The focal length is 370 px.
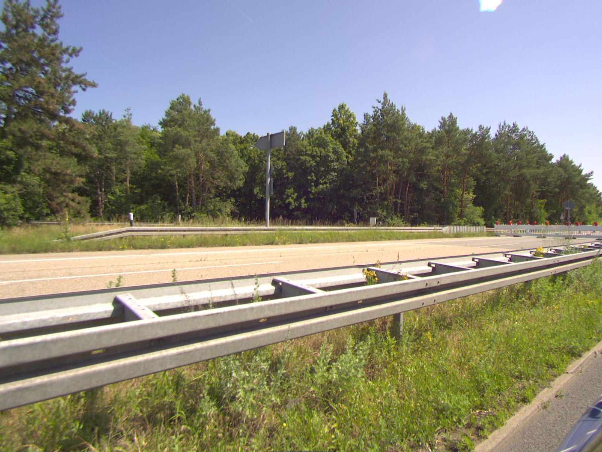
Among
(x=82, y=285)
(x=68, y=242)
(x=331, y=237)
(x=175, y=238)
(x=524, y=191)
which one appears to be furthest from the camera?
(x=524, y=191)

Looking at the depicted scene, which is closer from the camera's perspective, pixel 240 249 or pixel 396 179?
pixel 240 249

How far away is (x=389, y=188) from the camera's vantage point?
179ft

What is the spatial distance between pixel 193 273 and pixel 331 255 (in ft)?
17.0

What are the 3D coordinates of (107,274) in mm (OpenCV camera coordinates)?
(-3772, 899, 7296)

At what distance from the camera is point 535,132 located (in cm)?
6159

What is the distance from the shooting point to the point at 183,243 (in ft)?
48.1

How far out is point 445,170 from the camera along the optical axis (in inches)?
2279

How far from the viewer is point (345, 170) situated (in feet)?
159

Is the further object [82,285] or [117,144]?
[117,144]

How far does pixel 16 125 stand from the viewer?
16.4m

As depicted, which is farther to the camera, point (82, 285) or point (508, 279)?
point (82, 285)

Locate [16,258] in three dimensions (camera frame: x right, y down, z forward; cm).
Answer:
(-754, 83, 993)

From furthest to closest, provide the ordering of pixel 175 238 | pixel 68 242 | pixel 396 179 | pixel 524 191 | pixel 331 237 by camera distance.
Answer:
pixel 524 191 → pixel 396 179 → pixel 331 237 → pixel 175 238 → pixel 68 242

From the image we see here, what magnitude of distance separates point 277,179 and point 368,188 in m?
13.1

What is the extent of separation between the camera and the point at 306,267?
8640 millimetres

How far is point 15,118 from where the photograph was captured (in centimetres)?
1738

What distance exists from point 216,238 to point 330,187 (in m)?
32.4

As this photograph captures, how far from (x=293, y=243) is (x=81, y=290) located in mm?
12817

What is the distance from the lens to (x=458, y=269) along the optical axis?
4.91 m

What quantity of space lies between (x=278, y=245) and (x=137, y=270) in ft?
30.3

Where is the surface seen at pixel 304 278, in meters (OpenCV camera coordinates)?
(0.07, 0.95, 7.05)

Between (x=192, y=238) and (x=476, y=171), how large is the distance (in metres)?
45.7
